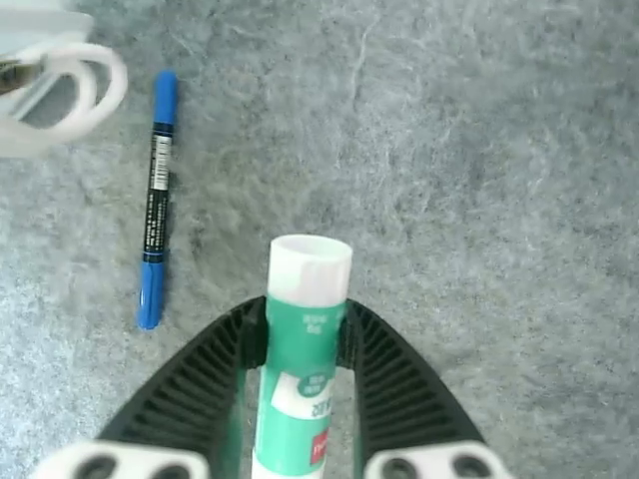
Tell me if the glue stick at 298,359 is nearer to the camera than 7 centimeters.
nope
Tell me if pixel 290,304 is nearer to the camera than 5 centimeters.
nope
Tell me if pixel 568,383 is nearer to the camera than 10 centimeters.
nope
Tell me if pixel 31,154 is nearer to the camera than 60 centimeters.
yep
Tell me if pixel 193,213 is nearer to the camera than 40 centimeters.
yep
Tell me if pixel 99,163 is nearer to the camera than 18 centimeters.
nope
